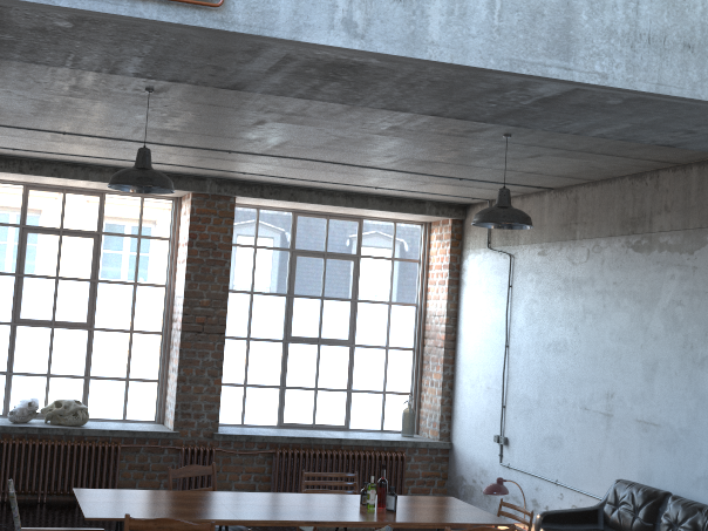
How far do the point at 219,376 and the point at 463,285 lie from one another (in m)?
3.37

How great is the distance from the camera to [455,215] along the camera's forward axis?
13.6 m

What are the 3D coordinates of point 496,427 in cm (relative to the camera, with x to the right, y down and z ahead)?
(166, 190, 1239)

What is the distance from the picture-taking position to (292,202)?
1285cm

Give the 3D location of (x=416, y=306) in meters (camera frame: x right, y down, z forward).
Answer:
(0.85, 0.56, 14.26)

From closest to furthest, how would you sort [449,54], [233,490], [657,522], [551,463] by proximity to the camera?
[449,54] < [657,522] < [551,463] < [233,490]

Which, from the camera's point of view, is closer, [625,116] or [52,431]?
[625,116]

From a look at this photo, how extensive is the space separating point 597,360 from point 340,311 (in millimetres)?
4282

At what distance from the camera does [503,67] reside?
456 cm

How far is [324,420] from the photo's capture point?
13797 mm

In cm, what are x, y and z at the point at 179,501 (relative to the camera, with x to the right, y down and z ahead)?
(-127, 172, 758)

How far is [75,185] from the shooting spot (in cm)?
1256

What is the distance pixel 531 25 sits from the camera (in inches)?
181

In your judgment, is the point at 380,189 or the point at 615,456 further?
the point at 380,189

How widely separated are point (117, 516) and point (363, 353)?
7369mm

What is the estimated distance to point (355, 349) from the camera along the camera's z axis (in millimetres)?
13971

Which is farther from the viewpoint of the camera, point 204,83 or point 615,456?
point 615,456

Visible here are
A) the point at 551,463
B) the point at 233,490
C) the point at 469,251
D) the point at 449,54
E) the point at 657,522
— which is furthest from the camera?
the point at 469,251

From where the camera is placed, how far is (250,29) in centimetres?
418

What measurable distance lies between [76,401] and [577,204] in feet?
20.2

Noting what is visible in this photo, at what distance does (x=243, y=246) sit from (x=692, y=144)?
8.18 metres

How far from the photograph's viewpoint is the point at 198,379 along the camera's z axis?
12466 mm

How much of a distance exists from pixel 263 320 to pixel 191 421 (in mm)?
1783
